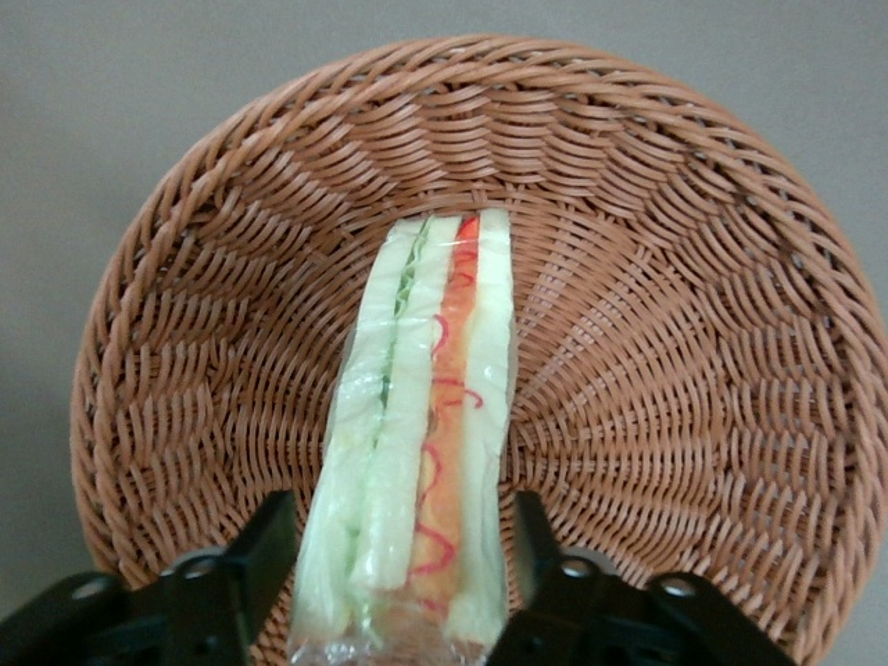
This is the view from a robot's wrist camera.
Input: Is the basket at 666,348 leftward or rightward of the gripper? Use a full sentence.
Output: Compared with the jaws, the basket at 666,348 is off to the right.
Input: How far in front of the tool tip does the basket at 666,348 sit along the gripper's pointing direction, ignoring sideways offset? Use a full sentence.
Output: Moving straight along its axis, the tool tip reaches the level of the basket at 666,348 after 66 mm.
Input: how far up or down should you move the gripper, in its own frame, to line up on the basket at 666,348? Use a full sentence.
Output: In the tool frame, the vertical correction needed to align with the basket at 666,348 is 38 mm up.
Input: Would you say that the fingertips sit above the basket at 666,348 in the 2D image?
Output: No.
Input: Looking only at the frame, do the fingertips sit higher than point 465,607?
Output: Yes.
